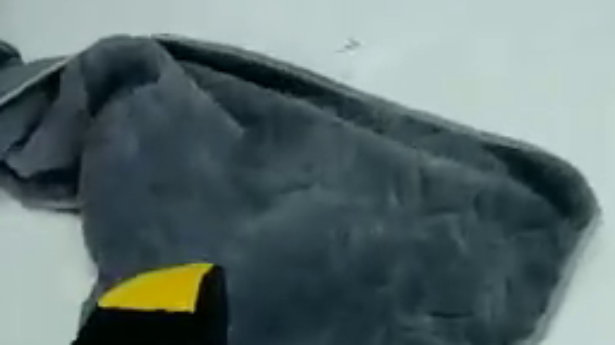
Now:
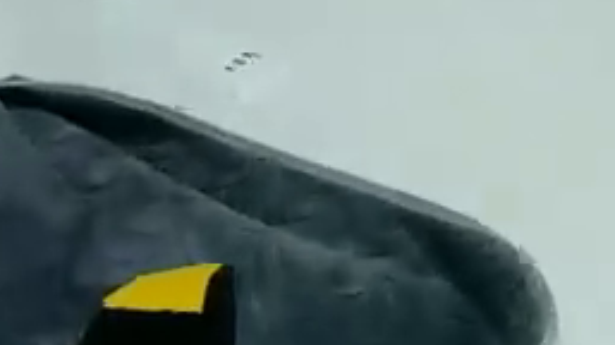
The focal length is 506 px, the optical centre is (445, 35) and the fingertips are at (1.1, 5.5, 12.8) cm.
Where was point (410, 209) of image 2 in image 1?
[494, 143]
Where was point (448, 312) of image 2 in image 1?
[527, 205]
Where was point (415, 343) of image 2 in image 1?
[504, 226]
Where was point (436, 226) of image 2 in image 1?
[515, 152]
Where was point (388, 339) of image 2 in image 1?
[487, 223]
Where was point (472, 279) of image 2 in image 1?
[545, 184]
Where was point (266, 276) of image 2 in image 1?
[405, 180]
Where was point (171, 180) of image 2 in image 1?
[327, 113]
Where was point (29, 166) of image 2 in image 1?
[196, 98]
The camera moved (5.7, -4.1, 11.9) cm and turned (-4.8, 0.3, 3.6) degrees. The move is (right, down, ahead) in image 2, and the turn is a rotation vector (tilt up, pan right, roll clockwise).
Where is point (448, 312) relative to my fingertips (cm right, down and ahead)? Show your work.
In image 1: (527, 205)
Lens distortion: too large to triangulate
Depth ≈ 19.2 cm
Right of the camera ≈ 0.2 cm
Down from the camera ≈ 11.8 cm
From the fingertips = (right, down, depth) - fingertips = (0.2, 11.8, 19.2) - (1.1, 5.5, 12.8) = (-0.9, 6.3, 6.4) cm
Between the fingers? no
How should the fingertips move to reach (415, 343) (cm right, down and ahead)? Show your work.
In image 1: (504, 226)
Lens distortion: too large to triangulate
Depth ≈ 18.0 cm
Right of the camera ≈ -1.2 cm
Down from the camera ≈ 12.7 cm
From the fingertips = (right, down, depth) - fingertips = (-1.2, 12.7, 18.0) - (1.1, 5.5, 12.8) = (-2.3, 7.2, 5.2) cm
Between the fingers? no
